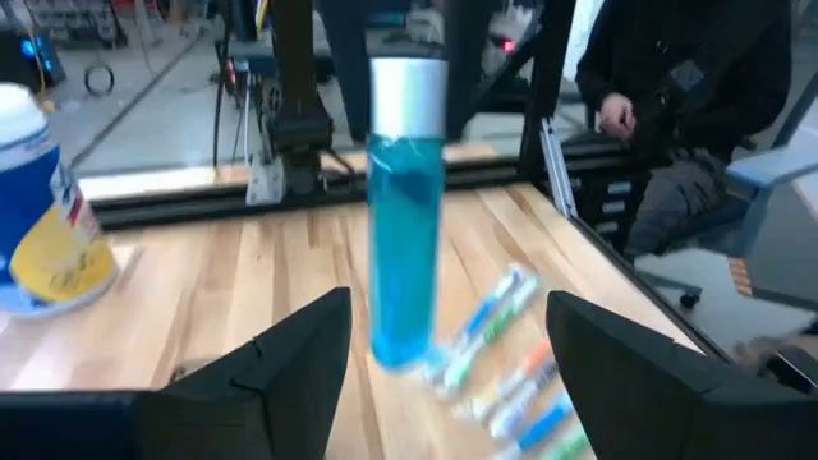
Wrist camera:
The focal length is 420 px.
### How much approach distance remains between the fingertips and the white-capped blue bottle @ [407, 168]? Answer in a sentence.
Measured along the approach axis, the fingertips are short of the white-capped blue bottle @ [407, 168] by 0.8 in.

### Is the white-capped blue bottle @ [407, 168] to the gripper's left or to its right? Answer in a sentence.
For alignment with the white-capped blue bottle @ [407, 168], the direction of travel is left.

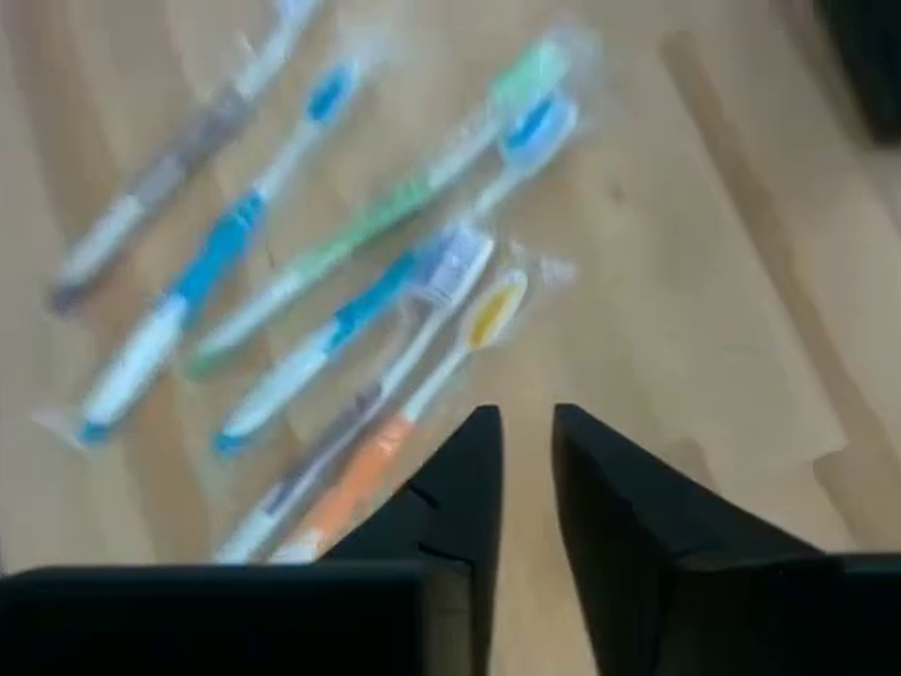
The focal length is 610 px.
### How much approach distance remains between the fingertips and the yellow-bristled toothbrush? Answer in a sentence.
Measured along the approach axis, the fingertips are short of the yellow-bristled toothbrush by 4.4 in.

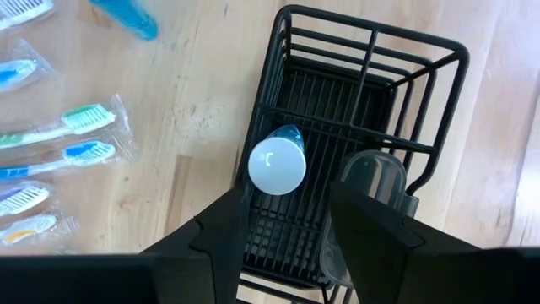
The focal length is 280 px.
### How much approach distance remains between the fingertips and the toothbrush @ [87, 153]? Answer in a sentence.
Measured along the approach axis, the fingertips are short of the toothbrush @ [87, 153] by 3.5 in.

